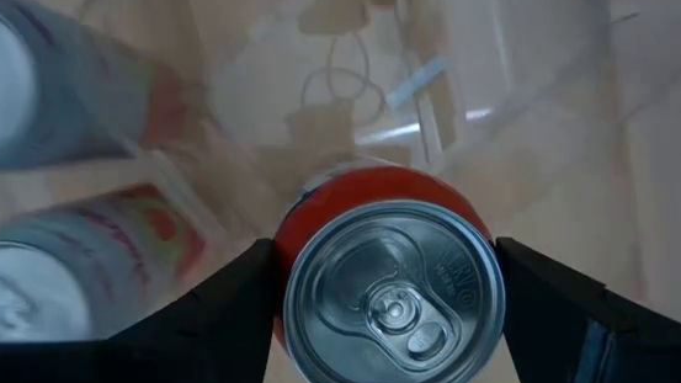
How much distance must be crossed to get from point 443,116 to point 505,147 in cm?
4.5

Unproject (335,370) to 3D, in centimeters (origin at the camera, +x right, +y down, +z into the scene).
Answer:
(-0.1, 4.2, 9.4)

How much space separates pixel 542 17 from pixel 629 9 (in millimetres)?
55

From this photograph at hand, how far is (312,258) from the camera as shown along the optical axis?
0.090 metres

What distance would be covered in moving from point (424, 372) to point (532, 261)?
0.036 metres

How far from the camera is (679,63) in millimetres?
251

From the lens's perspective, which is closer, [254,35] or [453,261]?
[453,261]

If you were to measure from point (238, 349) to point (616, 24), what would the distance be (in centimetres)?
29.0

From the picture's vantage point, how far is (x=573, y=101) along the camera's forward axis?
9.98 inches

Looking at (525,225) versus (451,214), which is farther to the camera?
(525,225)

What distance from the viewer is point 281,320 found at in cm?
9.5

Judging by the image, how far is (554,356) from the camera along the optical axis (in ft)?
0.239

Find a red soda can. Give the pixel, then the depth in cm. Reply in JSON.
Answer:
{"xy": [393, 288], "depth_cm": 9.4}

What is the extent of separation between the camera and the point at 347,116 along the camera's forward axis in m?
0.252

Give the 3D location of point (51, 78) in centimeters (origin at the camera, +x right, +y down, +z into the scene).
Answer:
(-9.8, -3.8, 13.2)

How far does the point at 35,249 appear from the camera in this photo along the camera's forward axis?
136 mm

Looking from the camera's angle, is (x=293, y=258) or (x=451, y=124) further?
(x=451, y=124)

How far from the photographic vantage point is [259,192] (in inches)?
10.12
